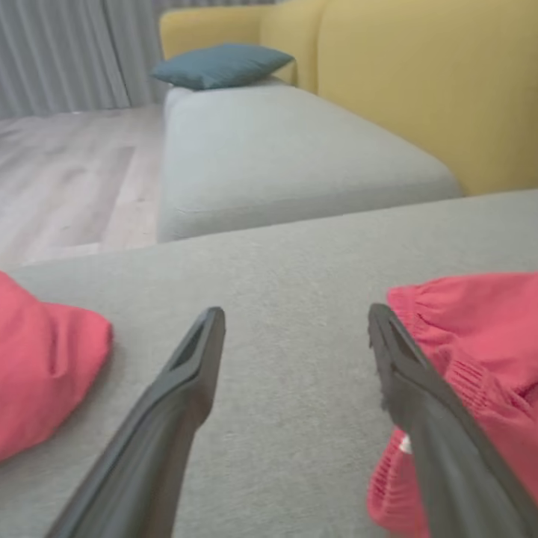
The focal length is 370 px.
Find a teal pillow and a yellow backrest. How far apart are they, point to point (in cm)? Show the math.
Teal pillow: pixel (233, 64), depth ≈ 149.8 cm
Yellow backrest: pixel (515, 84), depth ≈ 58.4 cm
Difference across the image ≈ 85.3 cm
Depth difference = 149.8 - 58.4 = 91.4 cm
Straight-line distance = √(difference across the image² + depth difference²) = √(85.3² + 91.4²) = 125.0 cm
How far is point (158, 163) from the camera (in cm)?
190.5
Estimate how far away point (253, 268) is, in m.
0.355
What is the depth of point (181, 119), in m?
1.059
